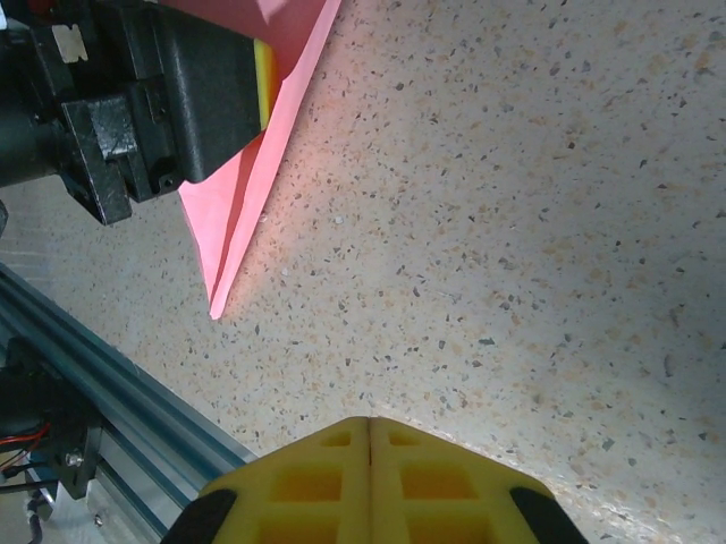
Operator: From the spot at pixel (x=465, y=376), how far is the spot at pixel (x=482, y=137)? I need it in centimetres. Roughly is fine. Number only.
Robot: 9
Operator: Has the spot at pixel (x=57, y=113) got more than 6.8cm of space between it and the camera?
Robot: yes
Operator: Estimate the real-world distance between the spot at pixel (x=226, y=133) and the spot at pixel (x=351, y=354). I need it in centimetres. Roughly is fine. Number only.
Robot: 10
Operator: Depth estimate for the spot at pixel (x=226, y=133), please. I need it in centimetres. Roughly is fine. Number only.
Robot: 17
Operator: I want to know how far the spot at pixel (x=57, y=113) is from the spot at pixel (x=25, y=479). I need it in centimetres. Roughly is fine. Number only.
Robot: 44
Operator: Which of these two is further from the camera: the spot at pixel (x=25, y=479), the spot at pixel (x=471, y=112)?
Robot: spot at pixel (x=25, y=479)
